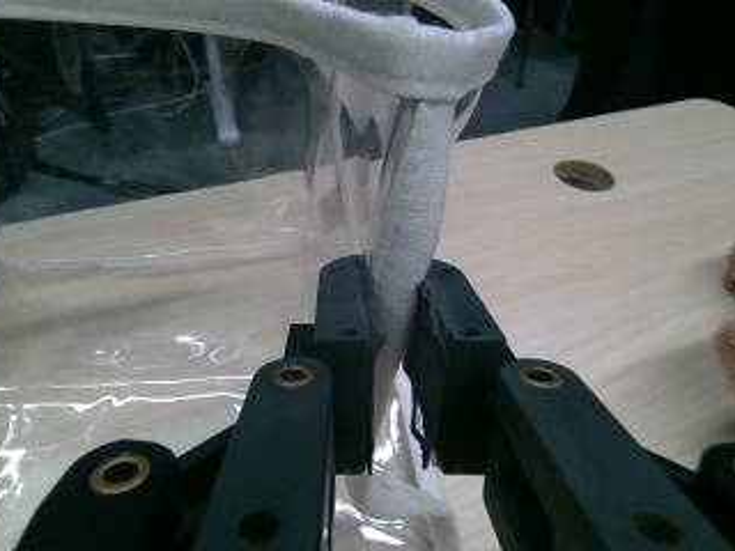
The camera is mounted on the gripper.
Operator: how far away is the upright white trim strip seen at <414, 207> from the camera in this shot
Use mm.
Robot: Approximately 89 millimeters.
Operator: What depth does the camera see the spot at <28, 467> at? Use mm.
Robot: About 221 millimeters.
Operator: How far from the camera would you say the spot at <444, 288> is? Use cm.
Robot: It's 9 centimeters away.
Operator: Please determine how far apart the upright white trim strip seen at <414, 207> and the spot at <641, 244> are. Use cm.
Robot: Around 34 centimeters, point to point.
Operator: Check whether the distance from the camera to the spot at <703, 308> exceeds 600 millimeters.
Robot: no
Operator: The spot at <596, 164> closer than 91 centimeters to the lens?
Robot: yes
